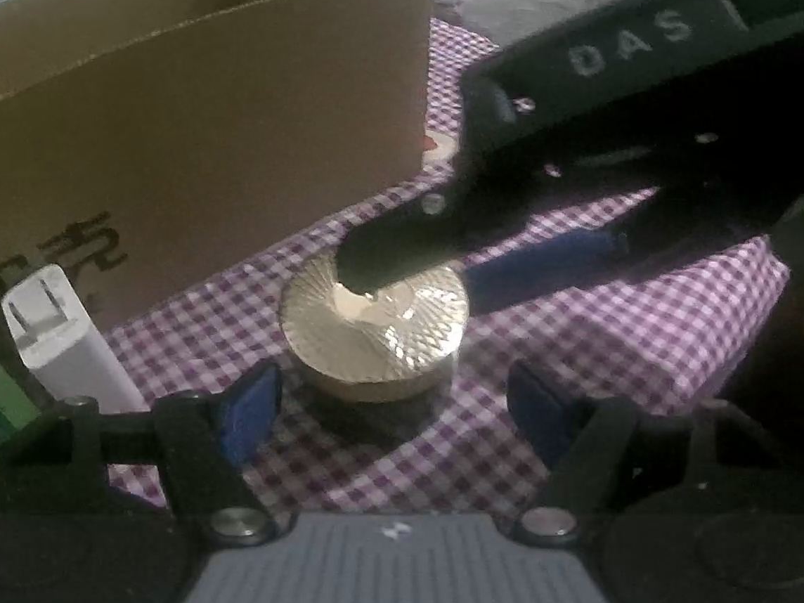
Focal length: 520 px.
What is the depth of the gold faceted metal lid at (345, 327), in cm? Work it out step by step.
Real size ≈ 5.1 cm
Opposite edges: (281, 320), (461, 340)
Size in the image = √((461 − 281)² + (340 − 320)²) = 181 px
Distance from the camera = focal length × real size / size in the image = 520 × 5.1 / 181 = 14.7 cm
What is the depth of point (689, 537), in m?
0.051
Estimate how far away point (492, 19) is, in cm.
188.3
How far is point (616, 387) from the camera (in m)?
0.172
